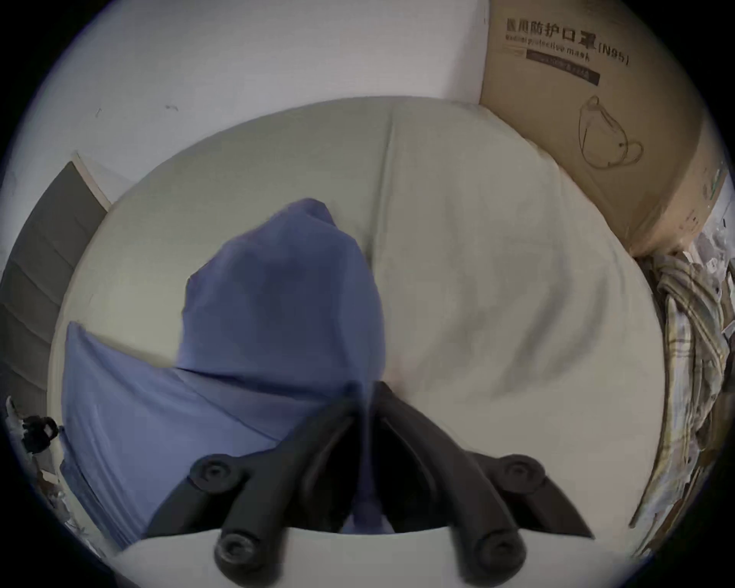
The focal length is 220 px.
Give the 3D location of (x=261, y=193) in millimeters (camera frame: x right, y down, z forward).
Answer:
(-113, -107, 199)

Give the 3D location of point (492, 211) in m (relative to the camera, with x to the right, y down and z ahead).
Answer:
(0.114, -0.075, 0.168)

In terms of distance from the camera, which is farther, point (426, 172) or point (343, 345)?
point (426, 172)

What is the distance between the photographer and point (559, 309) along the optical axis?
0.121 m

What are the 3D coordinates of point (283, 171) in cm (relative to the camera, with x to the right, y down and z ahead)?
(-9.9, -14.5, 21.8)

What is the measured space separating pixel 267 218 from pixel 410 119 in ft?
1.028

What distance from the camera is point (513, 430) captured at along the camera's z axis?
0.292ft

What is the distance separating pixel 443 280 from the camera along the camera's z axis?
0.137 meters

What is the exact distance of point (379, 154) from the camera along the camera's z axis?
0.222 m

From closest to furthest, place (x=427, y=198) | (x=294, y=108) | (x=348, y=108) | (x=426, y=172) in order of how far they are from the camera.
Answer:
(x=427, y=198)
(x=426, y=172)
(x=348, y=108)
(x=294, y=108)

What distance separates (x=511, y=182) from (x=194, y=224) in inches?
14.50

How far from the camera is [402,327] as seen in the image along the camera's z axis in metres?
0.123

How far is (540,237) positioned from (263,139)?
0.439m

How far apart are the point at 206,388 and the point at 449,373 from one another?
145 mm

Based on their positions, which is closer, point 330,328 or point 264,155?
point 330,328

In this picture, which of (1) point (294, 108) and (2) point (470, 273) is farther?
(1) point (294, 108)

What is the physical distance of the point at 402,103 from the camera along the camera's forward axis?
366mm

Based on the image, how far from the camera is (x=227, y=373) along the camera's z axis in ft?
0.351

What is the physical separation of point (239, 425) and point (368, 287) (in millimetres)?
114

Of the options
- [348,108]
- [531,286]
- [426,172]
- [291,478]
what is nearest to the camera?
[291,478]

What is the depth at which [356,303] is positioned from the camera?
127 millimetres

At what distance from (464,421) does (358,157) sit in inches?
10.42

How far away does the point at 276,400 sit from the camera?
101 mm
